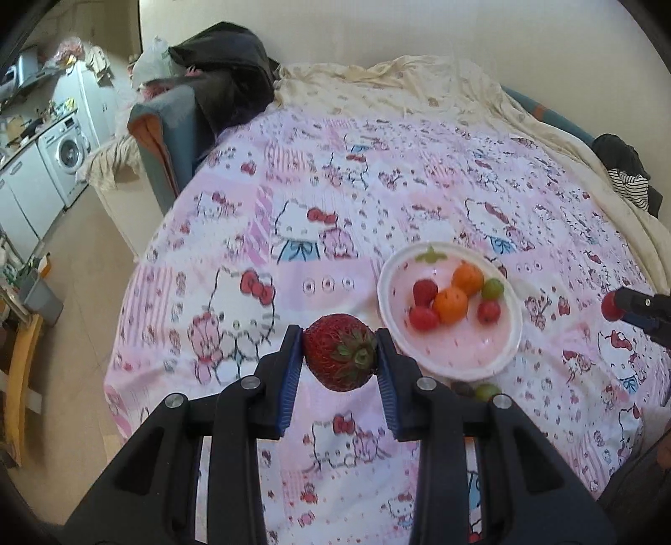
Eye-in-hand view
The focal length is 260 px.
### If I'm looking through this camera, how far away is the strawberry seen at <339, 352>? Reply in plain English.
The distance between the lens and the strawberry seen at <339, 352> is 9.9 cm.

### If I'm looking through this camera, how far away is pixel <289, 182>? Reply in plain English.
The distance between the lens and pixel <289, 182> is 41.9 cm.

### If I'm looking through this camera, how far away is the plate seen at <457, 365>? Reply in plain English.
The distance between the lens and the plate seen at <457, 365> is 24.9 cm.

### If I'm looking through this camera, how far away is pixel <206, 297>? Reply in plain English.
The distance between the lens and pixel <206, 297> is 26.2 cm.

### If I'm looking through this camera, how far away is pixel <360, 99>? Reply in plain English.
The distance between the lens and pixel <360, 99> is 89.9 cm.

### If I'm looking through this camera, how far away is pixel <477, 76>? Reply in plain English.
The distance between the lens and pixel <477, 76> is 98.0 cm.

